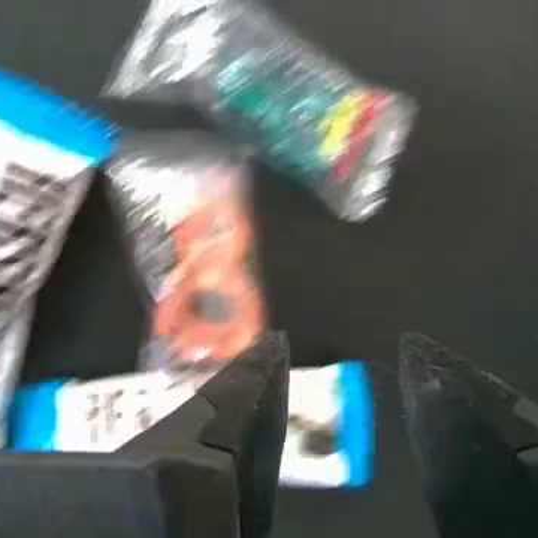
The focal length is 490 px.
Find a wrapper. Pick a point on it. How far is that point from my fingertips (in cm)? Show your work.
Where the fingertips would meet: at (349, 357), depth ≈ 11.0 cm
Wrapper: at (217, 57), depth ≈ 12.2 cm
Ahead = object depth - fingertip depth = 12.2 - 11.0 = 1.2 cm
Right of the fingertips ≈ -3.2 cm
Down from the fingertips ≈ -7.4 cm
Distance = √(ahead² + right² + down²) = √(1.2² + (-3.2)² + (-7.4)²) = 8.2 cm
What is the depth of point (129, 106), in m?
0.124
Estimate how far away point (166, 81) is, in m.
0.119
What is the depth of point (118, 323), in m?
0.128
